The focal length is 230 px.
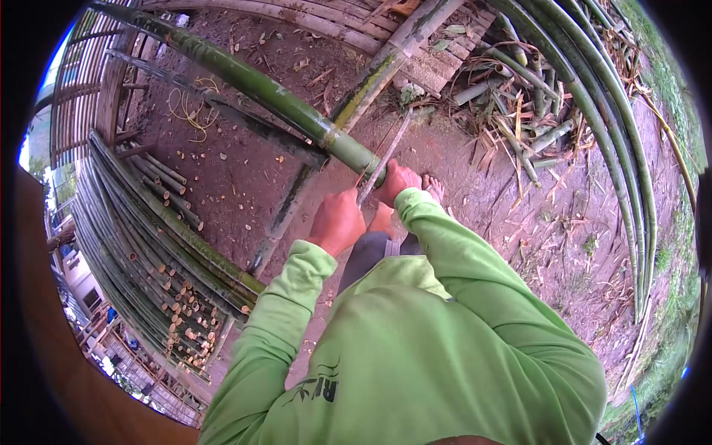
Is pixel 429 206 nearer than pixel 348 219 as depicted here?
No

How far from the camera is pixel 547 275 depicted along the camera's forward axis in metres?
1.211

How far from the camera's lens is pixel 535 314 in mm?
183

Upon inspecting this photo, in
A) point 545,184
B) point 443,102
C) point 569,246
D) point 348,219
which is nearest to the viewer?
point 348,219

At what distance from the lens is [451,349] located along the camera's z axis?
7.41 inches

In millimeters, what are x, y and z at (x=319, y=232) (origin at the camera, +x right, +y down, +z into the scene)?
(-64, 14, 337)

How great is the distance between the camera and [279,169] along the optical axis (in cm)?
117.5

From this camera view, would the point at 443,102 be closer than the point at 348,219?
No

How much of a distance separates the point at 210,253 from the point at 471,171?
1226mm

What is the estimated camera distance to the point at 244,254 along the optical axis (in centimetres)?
143.0

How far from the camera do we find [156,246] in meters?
0.779

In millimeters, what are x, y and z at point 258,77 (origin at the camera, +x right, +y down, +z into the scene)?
(-217, -303, 368)

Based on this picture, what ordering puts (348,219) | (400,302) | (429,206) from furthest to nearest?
(429,206)
(348,219)
(400,302)

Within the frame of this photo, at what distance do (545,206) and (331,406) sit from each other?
144.2 cm

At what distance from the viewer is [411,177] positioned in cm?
47.4

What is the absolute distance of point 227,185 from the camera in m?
1.258

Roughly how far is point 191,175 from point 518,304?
1.822m

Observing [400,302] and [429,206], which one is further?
[429,206]

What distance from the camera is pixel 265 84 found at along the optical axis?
0.372m

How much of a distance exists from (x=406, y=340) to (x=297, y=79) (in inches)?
47.53

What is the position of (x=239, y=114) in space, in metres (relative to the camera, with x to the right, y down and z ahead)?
(-0.311, -0.273, 0.467)

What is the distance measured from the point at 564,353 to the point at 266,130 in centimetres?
62.5

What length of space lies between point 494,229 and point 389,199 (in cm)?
97.1
